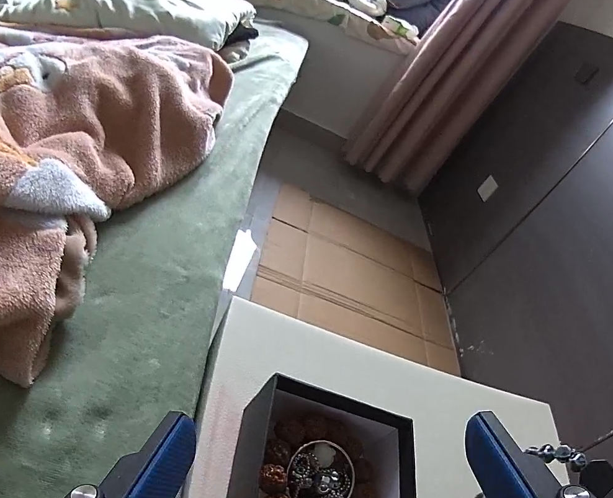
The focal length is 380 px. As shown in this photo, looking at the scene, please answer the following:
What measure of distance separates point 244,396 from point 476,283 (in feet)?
3.659

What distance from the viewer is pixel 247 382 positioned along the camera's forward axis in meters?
0.263

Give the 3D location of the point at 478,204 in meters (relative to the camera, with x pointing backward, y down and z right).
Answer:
(-1.347, -0.187, 0.645)

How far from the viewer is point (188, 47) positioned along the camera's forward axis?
1.715 ft

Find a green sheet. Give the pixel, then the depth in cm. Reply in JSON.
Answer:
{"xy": [127, 314], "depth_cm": 25.5}

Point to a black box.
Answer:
[232, 493]

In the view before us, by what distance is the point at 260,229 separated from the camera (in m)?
1.135

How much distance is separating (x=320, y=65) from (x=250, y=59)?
81.0cm

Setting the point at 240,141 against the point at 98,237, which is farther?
the point at 240,141

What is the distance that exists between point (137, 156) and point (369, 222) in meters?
1.187

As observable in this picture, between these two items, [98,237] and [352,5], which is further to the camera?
[352,5]

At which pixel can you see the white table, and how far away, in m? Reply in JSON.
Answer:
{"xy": [450, 407], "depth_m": 0.336}

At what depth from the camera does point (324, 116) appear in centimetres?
167.7

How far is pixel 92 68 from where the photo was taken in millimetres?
311

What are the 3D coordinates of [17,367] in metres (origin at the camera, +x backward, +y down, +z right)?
(-0.172, 0.061, -0.175)

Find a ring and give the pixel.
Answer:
[321, 478]

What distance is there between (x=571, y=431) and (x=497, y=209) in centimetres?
81.3

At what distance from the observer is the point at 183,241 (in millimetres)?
335

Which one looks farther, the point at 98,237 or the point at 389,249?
the point at 389,249

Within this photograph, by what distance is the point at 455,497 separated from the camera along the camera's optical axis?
259 millimetres

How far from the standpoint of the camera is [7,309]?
16.4cm
